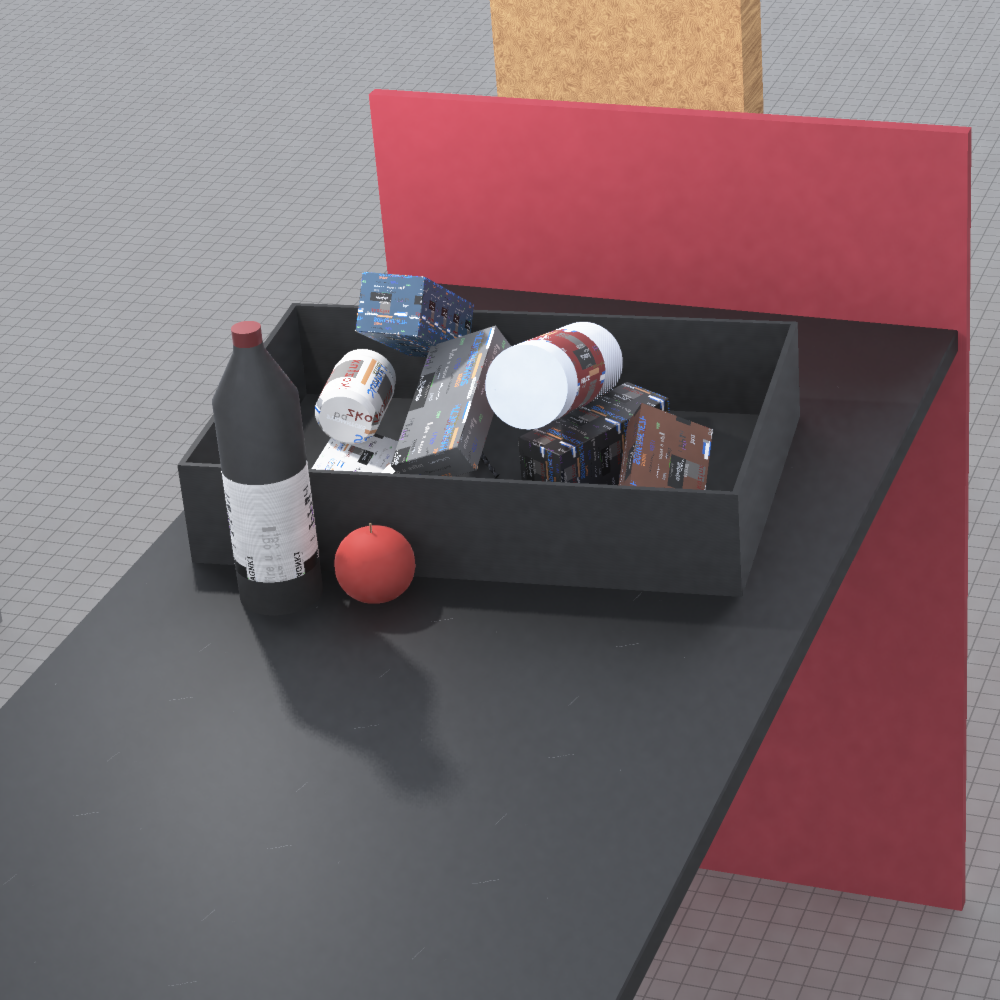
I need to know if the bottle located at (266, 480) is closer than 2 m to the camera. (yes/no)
No
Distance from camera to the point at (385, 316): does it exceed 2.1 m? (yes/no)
Yes
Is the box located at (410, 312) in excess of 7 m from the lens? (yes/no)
No
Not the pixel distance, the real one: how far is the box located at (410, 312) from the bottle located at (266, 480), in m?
Approx. 0.30 m
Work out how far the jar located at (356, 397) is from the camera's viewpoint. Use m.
Approx. 2.99 m
